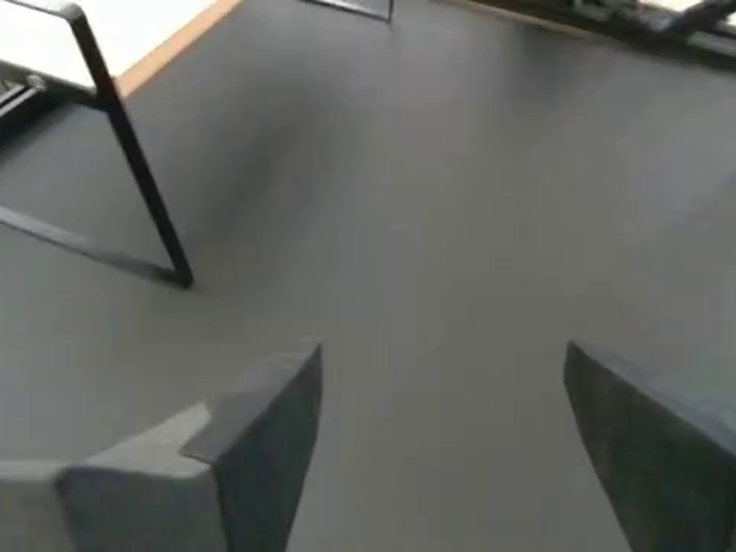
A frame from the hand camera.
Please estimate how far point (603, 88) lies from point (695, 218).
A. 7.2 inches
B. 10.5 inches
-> A. 7.2 inches
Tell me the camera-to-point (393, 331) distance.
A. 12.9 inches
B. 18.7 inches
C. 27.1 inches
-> A. 12.9 inches
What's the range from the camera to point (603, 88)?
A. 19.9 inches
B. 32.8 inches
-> A. 19.9 inches
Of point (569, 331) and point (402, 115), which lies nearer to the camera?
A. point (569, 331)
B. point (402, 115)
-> A. point (569, 331)
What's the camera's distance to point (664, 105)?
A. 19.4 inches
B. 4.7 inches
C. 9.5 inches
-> A. 19.4 inches
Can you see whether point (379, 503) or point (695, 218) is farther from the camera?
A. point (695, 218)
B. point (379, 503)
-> A. point (695, 218)
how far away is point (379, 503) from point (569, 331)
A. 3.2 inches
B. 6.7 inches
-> B. 6.7 inches
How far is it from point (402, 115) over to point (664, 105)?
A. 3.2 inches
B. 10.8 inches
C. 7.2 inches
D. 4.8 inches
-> B. 10.8 inches
